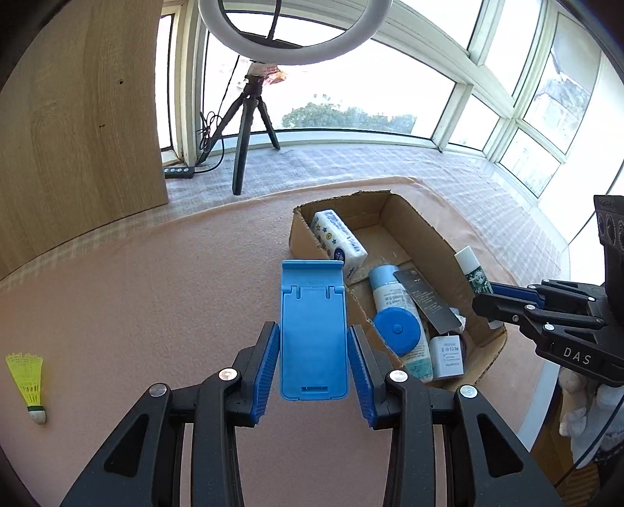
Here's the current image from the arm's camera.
closer to camera (the pink desk at (x=156, y=312) vs the blue phone stand at (x=314, y=332)) ... blue phone stand
which farther the surface at (x=208, y=286) vs the surface at (x=350, y=448) ... surface at (x=208, y=286)
the surface at (x=421, y=246) camera depth (m) ... 0.318
distant one of the surface at (x=204, y=135), the surface at (x=269, y=272) ... surface at (x=204, y=135)
the pink desk at (x=156, y=312) to the blue phone stand at (x=314, y=332) straight line (m) ... 0.195
farther from camera (the surface at (x=244, y=292) vs the surface at (x=242, y=457)) ... surface at (x=244, y=292)
